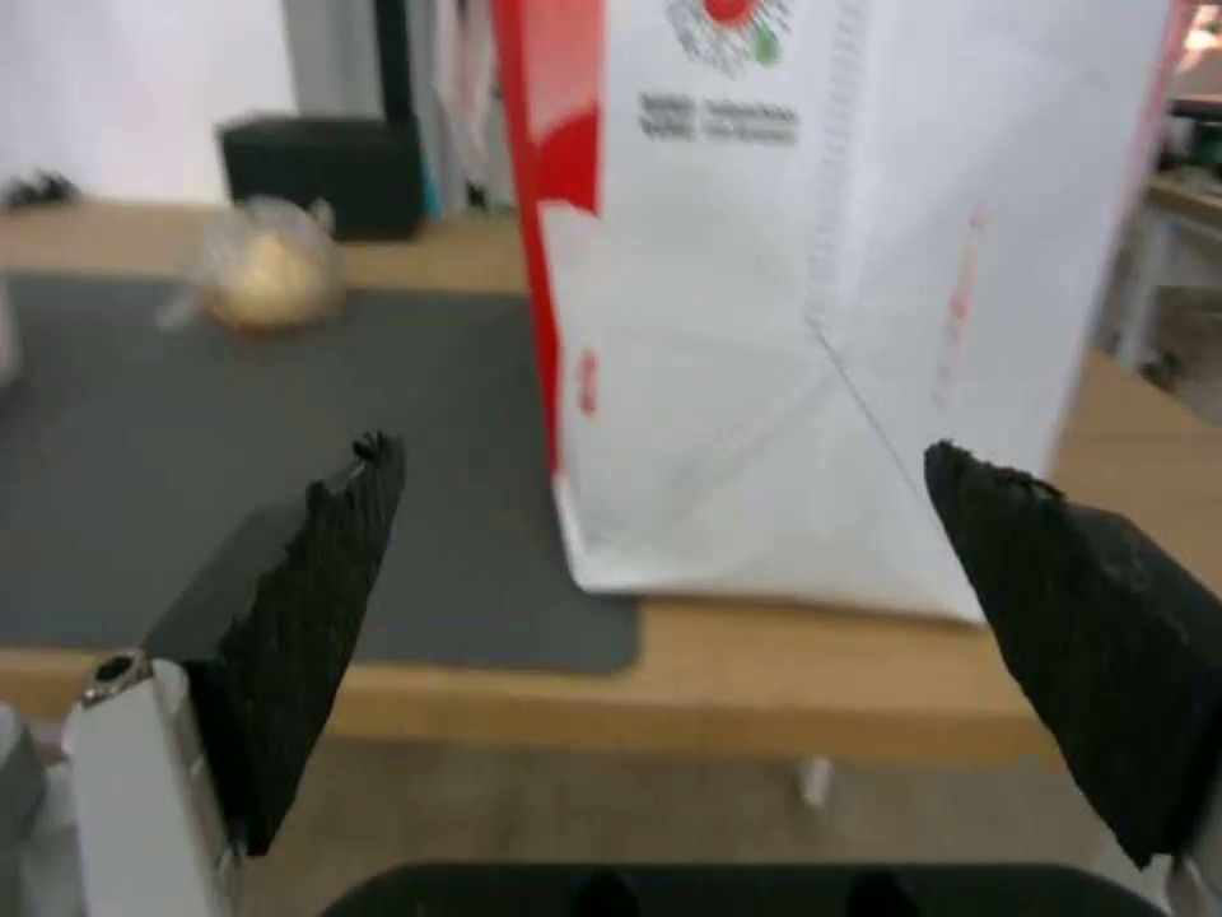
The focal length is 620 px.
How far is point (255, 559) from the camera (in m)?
0.082
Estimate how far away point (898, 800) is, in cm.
121.0
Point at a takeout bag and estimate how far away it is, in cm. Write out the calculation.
Position in the image: (821, 224)
Edge pixels: (535, 310), (1092, 310)
Size in the image = 1092 - 535 = 557 px
Real size ≈ 23.3 cm
Depth = focal length * real size / size in the image = 620 * 23.3 / 557 = 25.9 cm
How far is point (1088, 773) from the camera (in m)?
0.085
